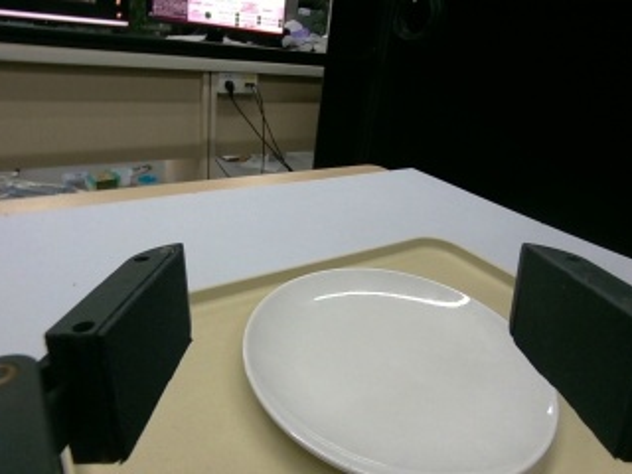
**What's the depth of the plate @ (394,360) in this frame? Don't use digits.**
One foot

**The plate @ (394,360) from the point at (99,386), distance? Don't use digits.**
One foot

**Which is closer to where the photo was taken from, the point at (190,190) or the point at (99,386)?**
The point at (99,386)

**What's the extra depth of the point at (79,153) beyond the point at (544,212)? Don't use digits.**
One foot

**Along the viewing direction, how far away is the point at (316,147)? Don't use digits.**
Five feet

**how about the point at (386,141), is it farther than 10 feet from the camera
Write 1 for yes and 0 for no.**
0

